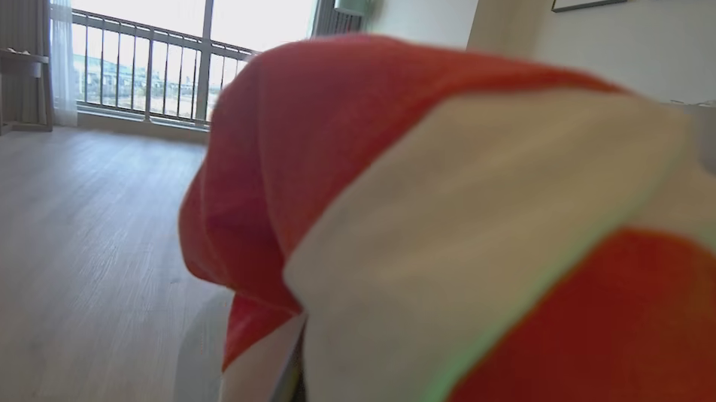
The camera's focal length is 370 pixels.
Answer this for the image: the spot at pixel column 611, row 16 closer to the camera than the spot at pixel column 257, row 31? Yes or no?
yes
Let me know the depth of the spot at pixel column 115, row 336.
0.90 metres
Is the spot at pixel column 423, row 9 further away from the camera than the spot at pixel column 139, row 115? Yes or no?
no
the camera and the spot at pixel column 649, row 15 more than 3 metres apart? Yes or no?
no
